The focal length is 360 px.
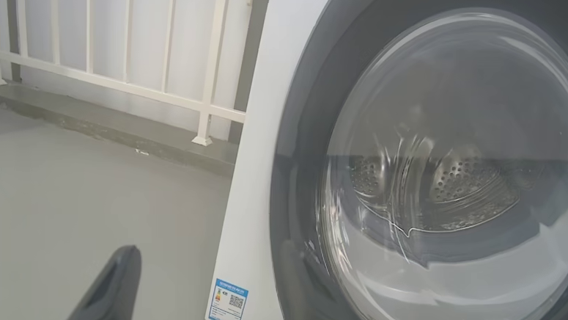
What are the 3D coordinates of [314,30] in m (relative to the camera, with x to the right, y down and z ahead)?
(0.036, -0.162, 0.482)

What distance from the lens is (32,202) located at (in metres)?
0.940

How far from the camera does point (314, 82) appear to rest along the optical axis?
49.0 cm

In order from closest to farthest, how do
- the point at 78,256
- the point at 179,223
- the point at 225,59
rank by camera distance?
the point at 78,256 → the point at 179,223 → the point at 225,59

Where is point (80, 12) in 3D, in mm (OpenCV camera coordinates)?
(-761, -559, 1295)

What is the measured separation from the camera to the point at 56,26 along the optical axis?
1.323 meters

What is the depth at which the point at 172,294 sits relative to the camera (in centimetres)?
77.3

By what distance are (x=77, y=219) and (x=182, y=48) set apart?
2.333 feet

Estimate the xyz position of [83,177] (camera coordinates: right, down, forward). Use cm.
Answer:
(-66.8, 5.4, 113.4)

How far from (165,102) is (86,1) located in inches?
18.26

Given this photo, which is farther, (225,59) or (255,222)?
(225,59)

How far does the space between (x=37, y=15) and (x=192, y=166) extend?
85.9cm

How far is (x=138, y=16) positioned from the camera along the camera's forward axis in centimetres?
128.2

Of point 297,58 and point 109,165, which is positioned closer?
point 297,58

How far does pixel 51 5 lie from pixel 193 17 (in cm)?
58.1

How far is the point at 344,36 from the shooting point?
1.530 feet

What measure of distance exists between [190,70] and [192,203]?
1.647 feet

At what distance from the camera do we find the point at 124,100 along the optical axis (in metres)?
1.456

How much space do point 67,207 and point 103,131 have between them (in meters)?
0.516

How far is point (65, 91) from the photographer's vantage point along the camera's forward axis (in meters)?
1.466

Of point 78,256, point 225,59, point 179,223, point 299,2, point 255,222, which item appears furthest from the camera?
point 225,59

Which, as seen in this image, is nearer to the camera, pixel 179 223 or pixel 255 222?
pixel 255 222

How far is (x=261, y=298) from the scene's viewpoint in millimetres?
655
